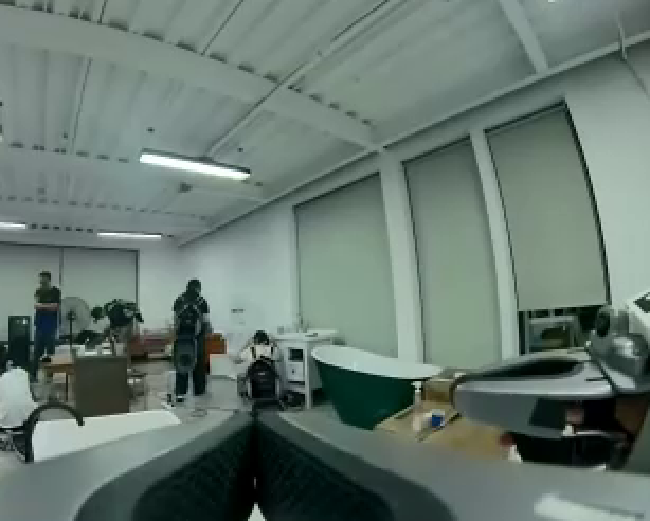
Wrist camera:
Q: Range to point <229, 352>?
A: 16.5 ft
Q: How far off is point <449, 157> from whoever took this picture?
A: 10.7 ft
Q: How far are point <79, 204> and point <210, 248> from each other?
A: 8.3 ft
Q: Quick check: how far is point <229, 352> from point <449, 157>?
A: 14.0 ft
